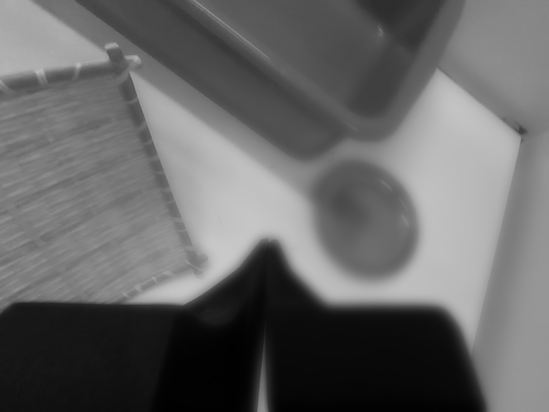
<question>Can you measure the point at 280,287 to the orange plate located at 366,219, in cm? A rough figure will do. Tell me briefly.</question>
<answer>About 36 cm, straight-line.</answer>
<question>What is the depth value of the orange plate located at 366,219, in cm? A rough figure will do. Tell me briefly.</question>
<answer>That's 44 cm.</answer>
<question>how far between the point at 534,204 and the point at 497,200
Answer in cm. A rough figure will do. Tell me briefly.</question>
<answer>My estimate is 6 cm.</answer>
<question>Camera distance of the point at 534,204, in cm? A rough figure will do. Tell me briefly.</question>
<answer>The camera is 53 cm from the point at 534,204.</answer>
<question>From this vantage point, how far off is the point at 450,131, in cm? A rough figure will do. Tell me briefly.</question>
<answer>That's 55 cm.</answer>
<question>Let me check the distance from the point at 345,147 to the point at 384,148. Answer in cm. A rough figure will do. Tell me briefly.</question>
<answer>My estimate is 7 cm.</answer>
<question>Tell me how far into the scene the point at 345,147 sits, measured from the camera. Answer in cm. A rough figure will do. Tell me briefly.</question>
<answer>Roughly 46 cm.</answer>
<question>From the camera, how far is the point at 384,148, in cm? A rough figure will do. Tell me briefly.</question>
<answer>Looks like 48 cm.</answer>
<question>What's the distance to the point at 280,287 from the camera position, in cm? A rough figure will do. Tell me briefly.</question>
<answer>9 cm from the camera.</answer>
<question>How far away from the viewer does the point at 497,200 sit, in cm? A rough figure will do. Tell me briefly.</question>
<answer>The point at 497,200 sits about 54 cm away.</answer>
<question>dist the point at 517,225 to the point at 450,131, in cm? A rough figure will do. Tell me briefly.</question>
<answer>My estimate is 18 cm.</answer>
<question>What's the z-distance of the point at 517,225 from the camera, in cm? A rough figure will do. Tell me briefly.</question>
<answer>About 53 cm.</answer>
